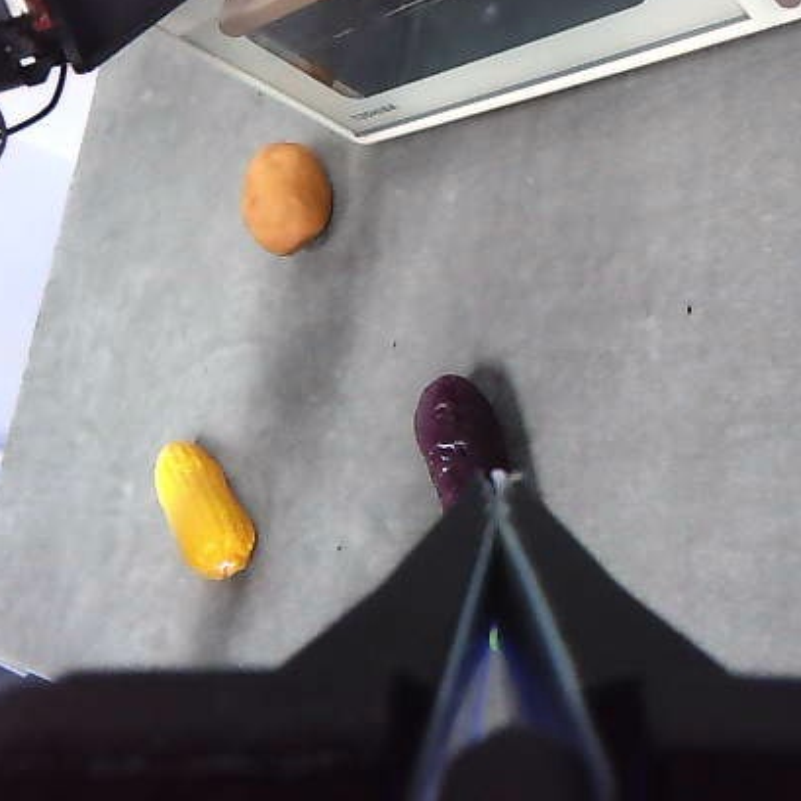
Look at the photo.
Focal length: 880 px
end effector aim correction toward the cream oven	right by 0.2 centimetres, up by 6.5 centimetres
the purple eggplant left-right relation to gripper	left
the cream oven forward offset from fingertips along the approach axis	36.0 centimetres
